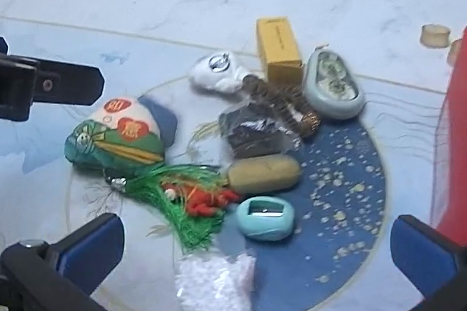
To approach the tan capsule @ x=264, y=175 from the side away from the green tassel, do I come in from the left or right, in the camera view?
right
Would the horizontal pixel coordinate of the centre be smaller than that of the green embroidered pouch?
no
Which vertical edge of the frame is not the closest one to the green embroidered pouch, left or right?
right
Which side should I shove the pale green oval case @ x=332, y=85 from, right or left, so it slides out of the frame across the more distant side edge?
right
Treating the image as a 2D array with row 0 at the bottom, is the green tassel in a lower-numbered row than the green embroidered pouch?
yes
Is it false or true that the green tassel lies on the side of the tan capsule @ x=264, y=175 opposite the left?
false
